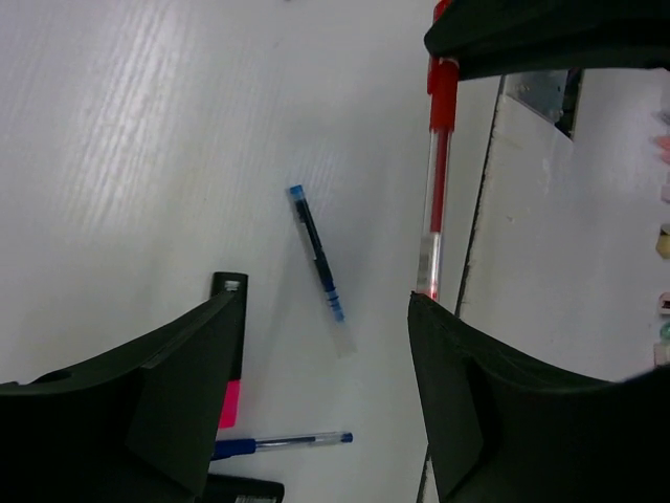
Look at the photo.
**What's the distance from my viewpoint to pixel (420,363)?
A. 13 centimetres
B. 6 centimetres
C. 27 centimetres**
A

**What's the distance to pixel (47,37) from the camera position?
A. 11 centimetres
B. 23 centimetres**
B

**Pixel (500,200) — depth?
A. 90 centimetres
B. 42 centimetres**
B

**How much distance separates the camera from pixel (92,94)?
A. 25 centimetres
B. 17 centimetres
C. 11 centimetres
D. 37 centimetres**
A

**Tell me the distance between the camera and pixel (507,28).
A. 30 centimetres
B. 14 centimetres**
B

**Which sits further from the lens, pixel (505,22) or pixel (325,250)?
A. pixel (505,22)
B. pixel (325,250)**
B

**I want to know how far pixel (47,37) is from pixel (92,94).
A. 4 centimetres
B. 1 centimetre
C. 2 centimetres**
A

